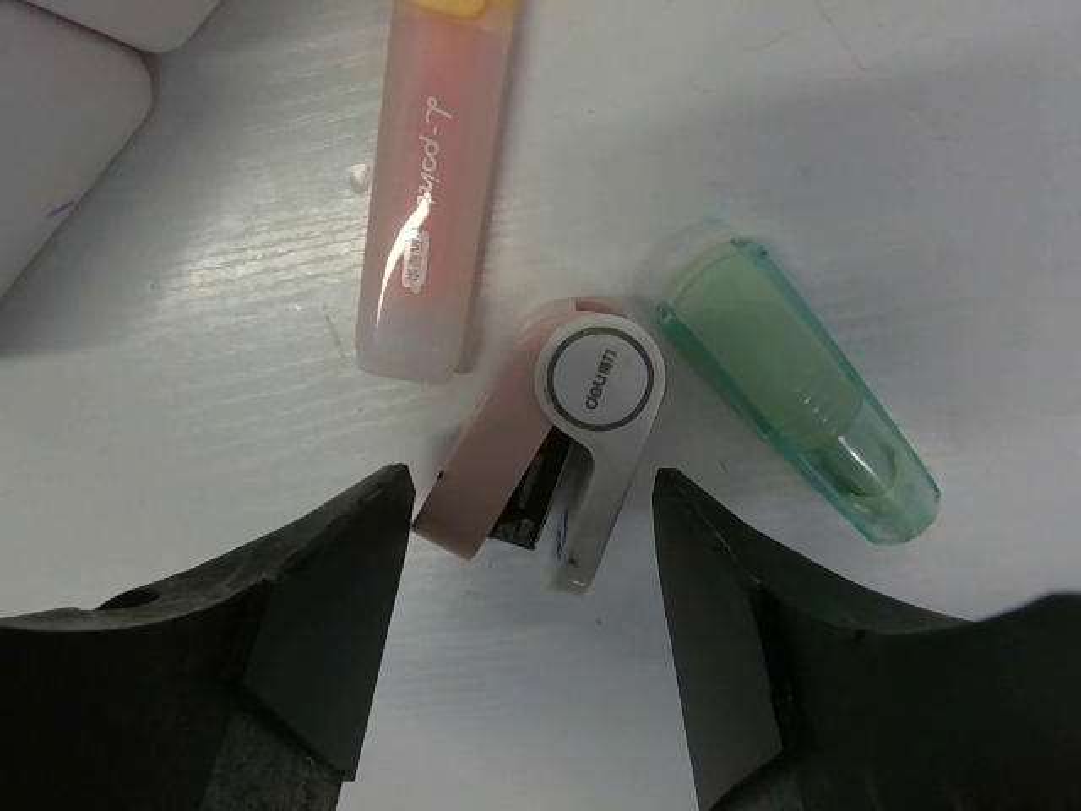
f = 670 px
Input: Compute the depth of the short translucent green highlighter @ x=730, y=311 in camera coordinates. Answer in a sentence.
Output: Measured from the camera, the short translucent green highlighter @ x=730, y=311 is 13.9 cm away.
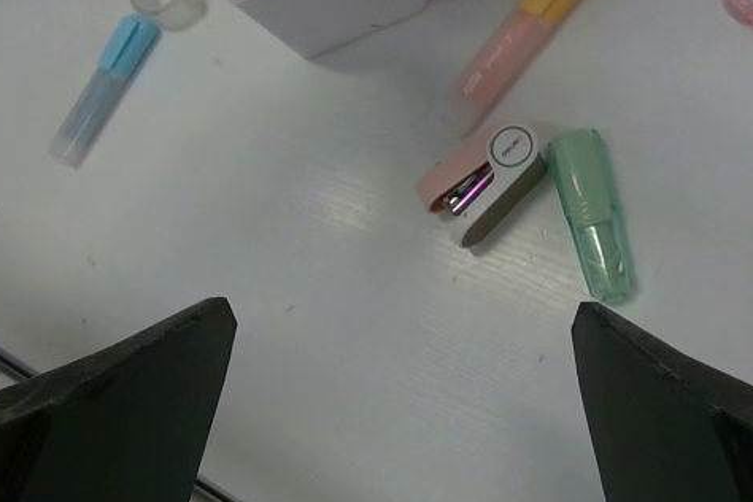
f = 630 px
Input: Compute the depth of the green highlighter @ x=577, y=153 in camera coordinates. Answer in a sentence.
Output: Measured from the camera, the green highlighter @ x=577, y=153 is 30.0 cm away.
